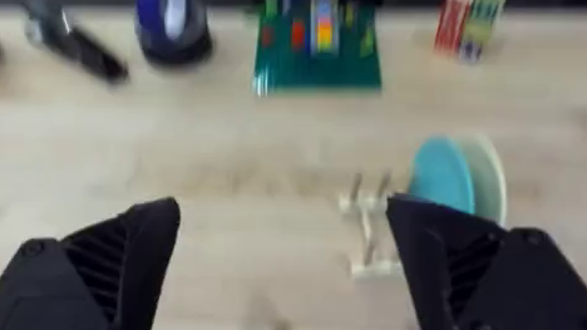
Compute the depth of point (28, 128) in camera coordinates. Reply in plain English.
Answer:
The distance between the lens and point (28, 128) is 0.544m.
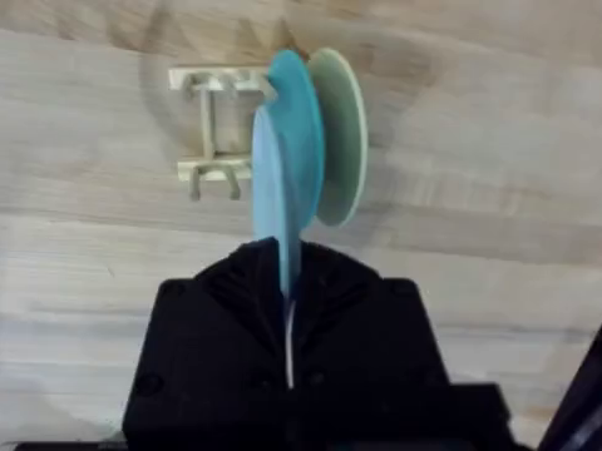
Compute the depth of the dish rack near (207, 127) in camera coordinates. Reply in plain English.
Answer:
The distance between the lens and the dish rack near (207, 127) is 0.342m.
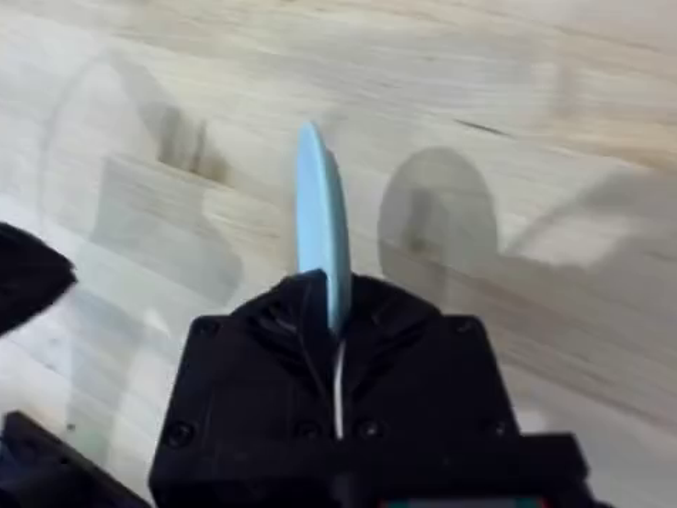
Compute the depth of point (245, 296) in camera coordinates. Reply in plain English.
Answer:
The distance between the lens and point (245, 296) is 0.406m.
